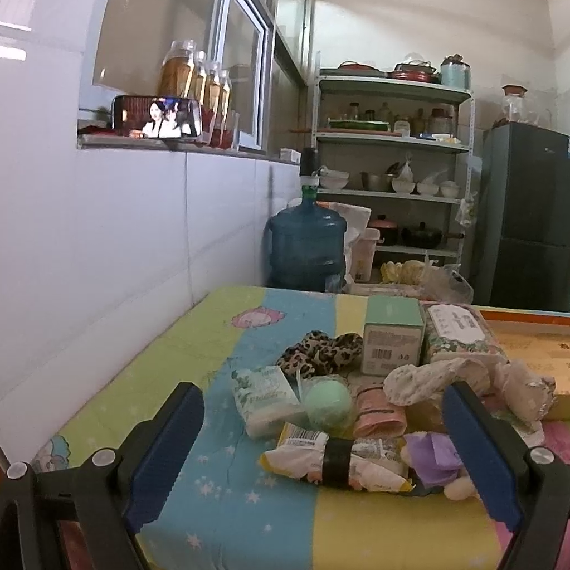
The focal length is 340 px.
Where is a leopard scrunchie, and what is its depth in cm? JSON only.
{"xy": [320, 349], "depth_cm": 38.6}
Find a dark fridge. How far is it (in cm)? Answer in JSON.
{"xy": [531, 214], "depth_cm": 179.1}
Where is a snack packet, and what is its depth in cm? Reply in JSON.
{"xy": [336, 462], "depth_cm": 22.3}
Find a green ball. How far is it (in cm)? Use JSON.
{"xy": [327, 404], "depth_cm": 27.1}
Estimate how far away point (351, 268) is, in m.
1.612
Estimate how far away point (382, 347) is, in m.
0.366
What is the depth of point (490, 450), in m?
0.077
